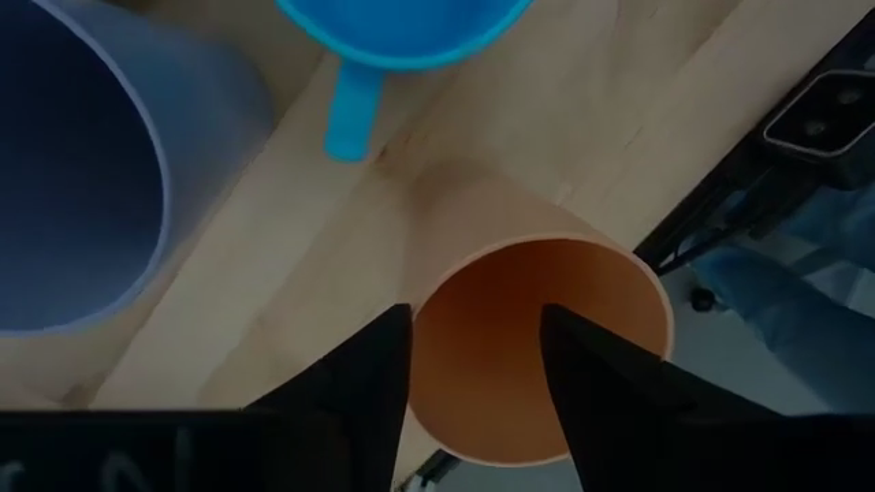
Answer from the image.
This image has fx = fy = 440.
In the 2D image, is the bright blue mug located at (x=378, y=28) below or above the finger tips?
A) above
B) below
A) above
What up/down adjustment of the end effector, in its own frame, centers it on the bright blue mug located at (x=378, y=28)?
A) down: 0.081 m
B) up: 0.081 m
B) up: 0.081 m
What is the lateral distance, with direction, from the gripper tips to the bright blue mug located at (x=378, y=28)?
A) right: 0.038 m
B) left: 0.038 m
B) left: 0.038 m
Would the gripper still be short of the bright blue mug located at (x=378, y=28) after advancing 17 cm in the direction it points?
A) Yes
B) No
B) No
